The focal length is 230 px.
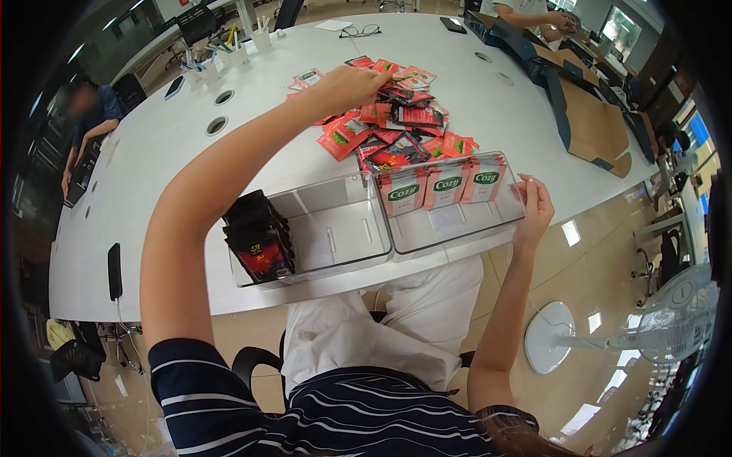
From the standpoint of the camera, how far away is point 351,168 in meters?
0.38

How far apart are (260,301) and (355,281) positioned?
15.5 cm

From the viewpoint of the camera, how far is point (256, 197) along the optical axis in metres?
0.26

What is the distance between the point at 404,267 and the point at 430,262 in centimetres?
3.9

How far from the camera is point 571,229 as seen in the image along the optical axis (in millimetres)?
1140

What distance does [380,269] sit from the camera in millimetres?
331

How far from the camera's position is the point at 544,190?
29.6cm

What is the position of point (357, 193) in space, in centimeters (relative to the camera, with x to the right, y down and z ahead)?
(-2.1, -5.2, 35.8)

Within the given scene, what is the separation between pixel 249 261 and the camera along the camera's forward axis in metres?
0.27

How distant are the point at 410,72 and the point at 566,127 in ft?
1.38

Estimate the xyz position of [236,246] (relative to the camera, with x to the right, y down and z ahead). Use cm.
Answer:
(-16.6, 2.4, 25.4)

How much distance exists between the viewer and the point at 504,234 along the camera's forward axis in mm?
344

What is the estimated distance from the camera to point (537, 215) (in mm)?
293

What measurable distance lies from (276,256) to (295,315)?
302 mm

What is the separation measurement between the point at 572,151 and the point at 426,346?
23.33 inches

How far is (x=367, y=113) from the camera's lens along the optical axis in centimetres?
39.9

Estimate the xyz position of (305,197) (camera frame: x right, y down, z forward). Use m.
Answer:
(-0.101, -0.047, 0.350)
